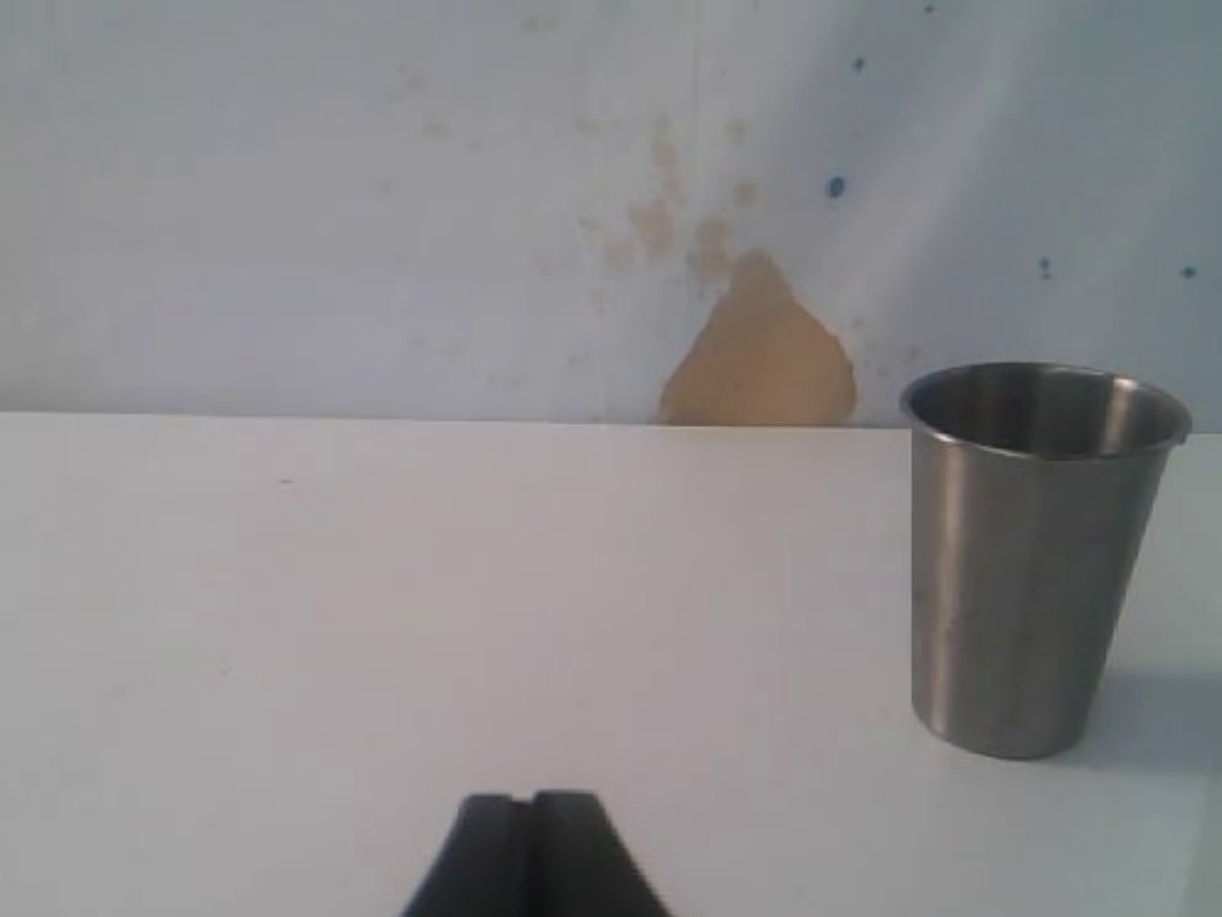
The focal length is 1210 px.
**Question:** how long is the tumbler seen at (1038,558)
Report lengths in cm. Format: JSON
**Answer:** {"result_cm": 13.6}

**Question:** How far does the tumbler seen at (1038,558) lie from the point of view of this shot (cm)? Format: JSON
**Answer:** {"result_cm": 38.2}

